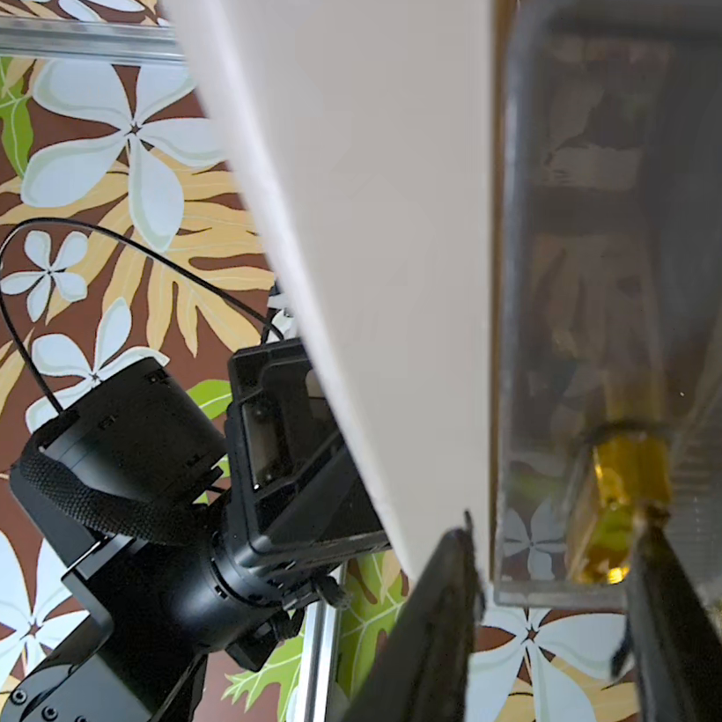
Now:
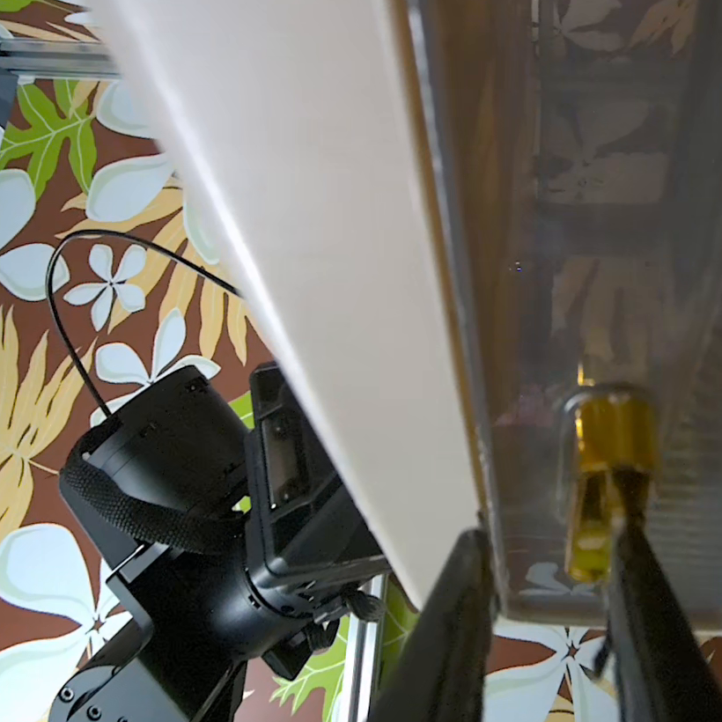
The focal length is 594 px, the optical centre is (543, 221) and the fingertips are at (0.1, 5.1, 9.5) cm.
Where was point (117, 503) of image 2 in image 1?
[77, 495]
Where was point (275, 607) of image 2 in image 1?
[242, 596]
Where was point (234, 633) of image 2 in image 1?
[198, 625]
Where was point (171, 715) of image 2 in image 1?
[133, 711]
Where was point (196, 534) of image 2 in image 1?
[161, 525]
